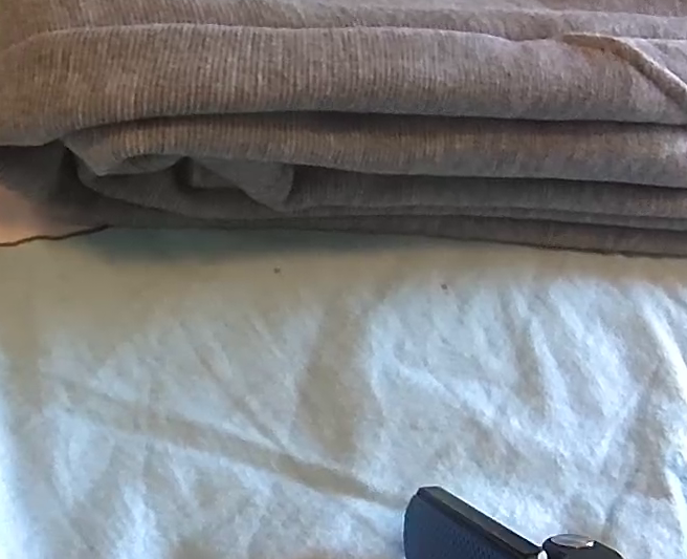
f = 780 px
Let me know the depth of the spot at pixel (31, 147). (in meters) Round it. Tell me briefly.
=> The camera sees the spot at pixel (31, 147) at a depth of 0.19 meters.
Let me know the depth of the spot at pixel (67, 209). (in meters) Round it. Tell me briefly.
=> The camera sees the spot at pixel (67, 209) at a depth of 0.21 meters.
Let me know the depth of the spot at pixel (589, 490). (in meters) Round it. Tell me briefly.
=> The camera sees the spot at pixel (589, 490) at a depth of 0.21 meters.
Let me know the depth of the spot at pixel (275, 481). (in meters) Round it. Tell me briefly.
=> The camera sees the spot at pixel (275, 481) at a depth of 0.19 meters.
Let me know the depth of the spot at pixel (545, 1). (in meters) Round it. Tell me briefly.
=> The camera sees the spot at pixel (545, 1) at a depth of 0.26 meters.
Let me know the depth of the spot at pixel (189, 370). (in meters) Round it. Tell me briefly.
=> The camera sees the spot at pixel (189, 370) at a depth of 0.20 meters.
